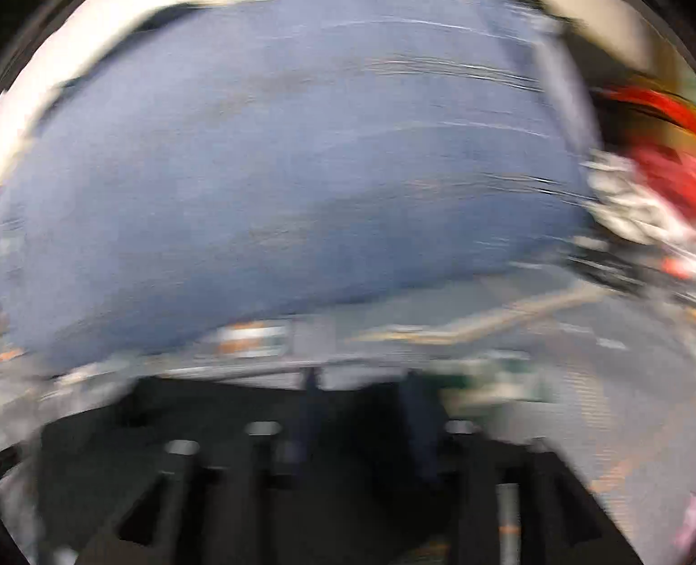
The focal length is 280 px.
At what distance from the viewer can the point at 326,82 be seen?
223mm

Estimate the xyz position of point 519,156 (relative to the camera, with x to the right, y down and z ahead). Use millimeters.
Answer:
(201, -155, 262)

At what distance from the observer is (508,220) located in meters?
0.294

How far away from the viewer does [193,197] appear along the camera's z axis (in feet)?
0.815

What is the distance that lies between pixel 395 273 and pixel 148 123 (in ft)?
1.098

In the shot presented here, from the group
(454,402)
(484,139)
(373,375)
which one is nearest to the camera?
(454,402)

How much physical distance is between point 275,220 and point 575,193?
40.1 cm

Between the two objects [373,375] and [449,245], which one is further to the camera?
[449,245]

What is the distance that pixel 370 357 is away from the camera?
0.221 meters

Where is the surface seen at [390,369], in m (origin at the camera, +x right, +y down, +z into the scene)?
(0.033, 0.067, 0.208)

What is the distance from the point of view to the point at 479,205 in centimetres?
28.3

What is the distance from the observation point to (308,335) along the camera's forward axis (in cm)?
27.1

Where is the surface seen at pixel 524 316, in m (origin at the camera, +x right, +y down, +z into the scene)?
(0.164, 0.029, 0.220)

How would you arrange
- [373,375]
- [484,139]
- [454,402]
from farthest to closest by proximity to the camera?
[484,139], [373,375], [454,402]

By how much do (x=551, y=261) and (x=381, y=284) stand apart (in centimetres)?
22.5

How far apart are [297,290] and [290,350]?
0.231 feet

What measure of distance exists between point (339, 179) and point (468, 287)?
0.578 feet

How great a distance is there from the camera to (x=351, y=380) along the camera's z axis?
0.677ft

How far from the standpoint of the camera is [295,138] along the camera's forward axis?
24.3cm

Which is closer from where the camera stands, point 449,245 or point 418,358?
point 418,358

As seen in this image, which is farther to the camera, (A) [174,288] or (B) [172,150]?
(A) [174,288]

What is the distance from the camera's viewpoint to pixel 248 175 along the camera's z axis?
250mm

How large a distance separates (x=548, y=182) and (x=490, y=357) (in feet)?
0.838
